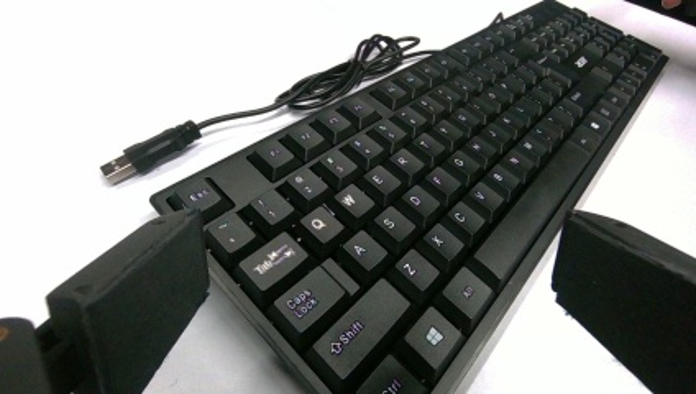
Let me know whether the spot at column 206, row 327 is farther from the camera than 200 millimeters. no
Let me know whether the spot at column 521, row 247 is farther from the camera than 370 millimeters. no
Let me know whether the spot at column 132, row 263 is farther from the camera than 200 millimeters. no
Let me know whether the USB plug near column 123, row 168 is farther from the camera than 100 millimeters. yes
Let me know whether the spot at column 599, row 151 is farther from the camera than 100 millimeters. yes
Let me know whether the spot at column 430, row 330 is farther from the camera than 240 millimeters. no
